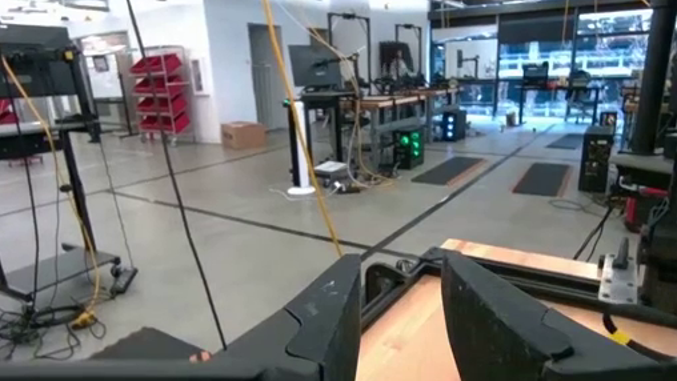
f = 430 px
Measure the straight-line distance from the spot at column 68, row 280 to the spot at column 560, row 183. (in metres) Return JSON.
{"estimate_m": 4.36}

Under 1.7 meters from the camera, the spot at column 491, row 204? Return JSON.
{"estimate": false}

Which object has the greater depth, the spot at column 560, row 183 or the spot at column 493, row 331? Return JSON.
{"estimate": "spot at column 560, row 183"}

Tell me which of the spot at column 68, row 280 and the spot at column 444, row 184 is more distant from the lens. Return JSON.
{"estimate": "spot at column 444, row 184"}

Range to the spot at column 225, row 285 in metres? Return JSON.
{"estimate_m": 2.75}

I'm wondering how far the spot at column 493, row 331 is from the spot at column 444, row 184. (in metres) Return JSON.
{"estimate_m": 4.68}

